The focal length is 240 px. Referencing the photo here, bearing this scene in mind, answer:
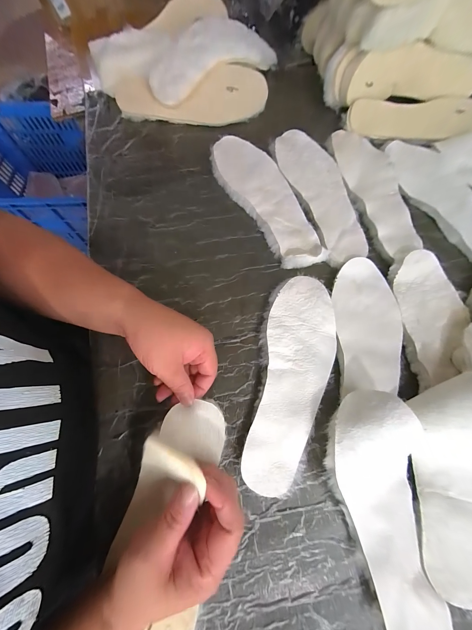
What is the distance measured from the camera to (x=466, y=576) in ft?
0.791

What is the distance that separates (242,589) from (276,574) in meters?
0.038

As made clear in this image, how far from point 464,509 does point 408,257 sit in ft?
1.008

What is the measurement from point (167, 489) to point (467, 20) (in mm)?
798

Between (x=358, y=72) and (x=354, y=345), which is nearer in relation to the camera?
(x=354, y=345)

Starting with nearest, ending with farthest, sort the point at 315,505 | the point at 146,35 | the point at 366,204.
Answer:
the point at 315,505
the point at 366,204
the point at 146,35

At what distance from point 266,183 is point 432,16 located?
354 millimetres

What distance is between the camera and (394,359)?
31.1cm

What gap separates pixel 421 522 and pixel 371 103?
640mm

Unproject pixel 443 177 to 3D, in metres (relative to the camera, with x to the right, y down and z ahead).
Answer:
(0.349, -0.231, 0.402)

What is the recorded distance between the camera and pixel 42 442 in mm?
180

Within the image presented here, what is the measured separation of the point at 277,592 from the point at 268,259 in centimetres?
39.6

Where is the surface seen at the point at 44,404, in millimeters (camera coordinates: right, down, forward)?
(-149, 70, 186)

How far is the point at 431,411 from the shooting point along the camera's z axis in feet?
0.868

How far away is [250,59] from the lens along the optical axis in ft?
1.501

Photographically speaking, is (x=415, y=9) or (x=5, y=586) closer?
(x=5, y=586)

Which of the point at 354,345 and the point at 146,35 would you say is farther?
the point at 146,35

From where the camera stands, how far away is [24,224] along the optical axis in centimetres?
26.2

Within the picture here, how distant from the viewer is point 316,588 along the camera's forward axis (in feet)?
0.817

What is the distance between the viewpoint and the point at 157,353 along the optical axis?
0.746 ft

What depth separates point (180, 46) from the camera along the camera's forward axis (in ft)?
1.402

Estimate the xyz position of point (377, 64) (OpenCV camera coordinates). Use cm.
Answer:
(24.4, -43.1, 41.1)

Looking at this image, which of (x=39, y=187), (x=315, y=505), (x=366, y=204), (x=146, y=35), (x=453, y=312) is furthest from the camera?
(x=39, y=187)
